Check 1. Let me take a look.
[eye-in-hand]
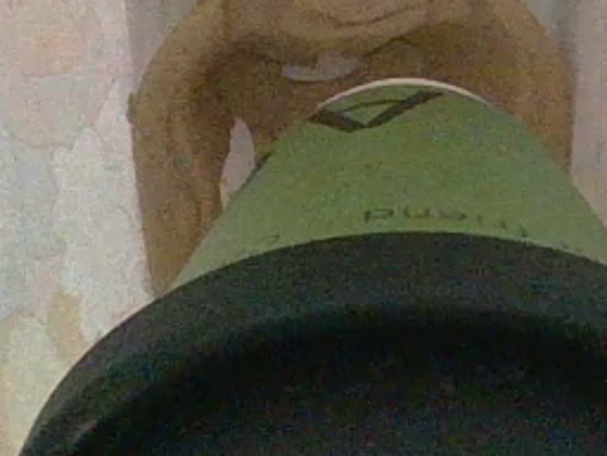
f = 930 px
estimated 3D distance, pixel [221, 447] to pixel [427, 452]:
0.7 inches
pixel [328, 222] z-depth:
3.8 inches
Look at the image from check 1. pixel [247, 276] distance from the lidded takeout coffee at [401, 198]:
1.0 inches
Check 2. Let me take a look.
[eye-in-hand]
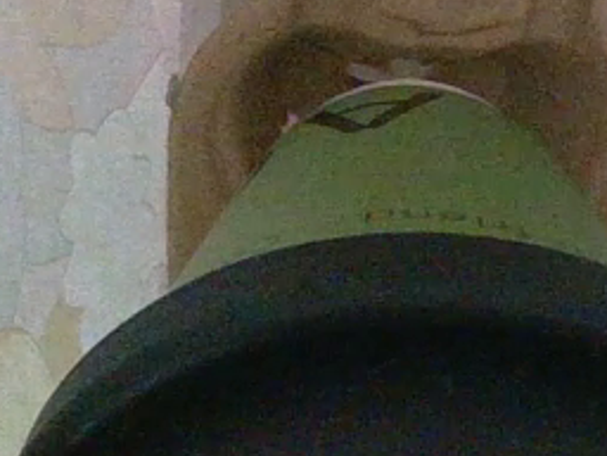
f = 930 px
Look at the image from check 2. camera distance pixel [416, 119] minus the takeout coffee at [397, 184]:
1.3 inches
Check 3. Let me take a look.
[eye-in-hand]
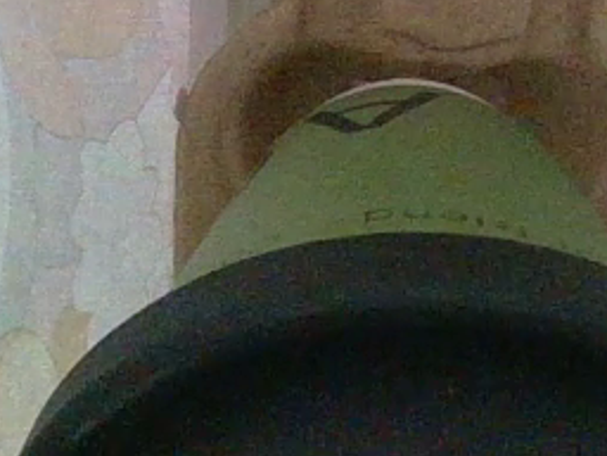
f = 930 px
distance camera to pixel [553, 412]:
2.7 inches
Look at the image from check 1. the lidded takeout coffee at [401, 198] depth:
3.9 inches
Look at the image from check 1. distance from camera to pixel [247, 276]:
3.2 inches
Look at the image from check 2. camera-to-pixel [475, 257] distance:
3.1 inches
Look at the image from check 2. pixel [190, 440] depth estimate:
3.0 inches
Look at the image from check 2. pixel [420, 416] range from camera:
2.7 inches
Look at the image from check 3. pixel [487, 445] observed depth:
2.6 inches
